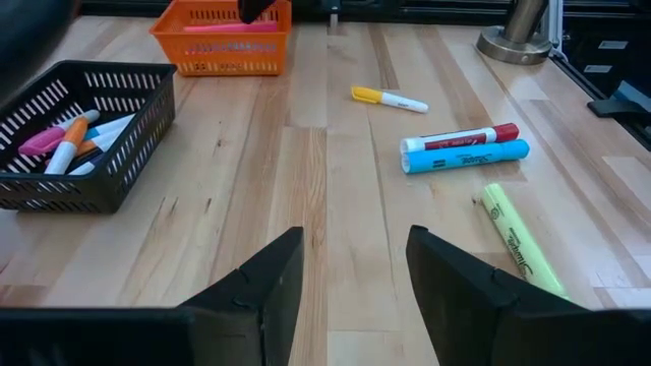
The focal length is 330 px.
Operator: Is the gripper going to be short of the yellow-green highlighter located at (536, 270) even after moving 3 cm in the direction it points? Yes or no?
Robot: yes
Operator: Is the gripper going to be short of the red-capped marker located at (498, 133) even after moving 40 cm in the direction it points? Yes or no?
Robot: no
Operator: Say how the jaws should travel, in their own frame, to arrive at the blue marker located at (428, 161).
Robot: right: 7.6 cm, down: 2.1 cm, forward: 17.6 cm
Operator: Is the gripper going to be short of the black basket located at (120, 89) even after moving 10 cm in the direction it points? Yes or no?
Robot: yes
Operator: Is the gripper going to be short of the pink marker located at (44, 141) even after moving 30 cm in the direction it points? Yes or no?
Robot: no
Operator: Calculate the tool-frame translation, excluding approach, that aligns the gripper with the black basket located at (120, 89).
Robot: left: 21.2 cm, up: 3.5 cm
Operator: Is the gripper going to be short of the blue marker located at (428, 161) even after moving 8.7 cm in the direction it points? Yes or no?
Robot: yes
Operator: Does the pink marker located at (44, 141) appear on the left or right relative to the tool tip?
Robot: left
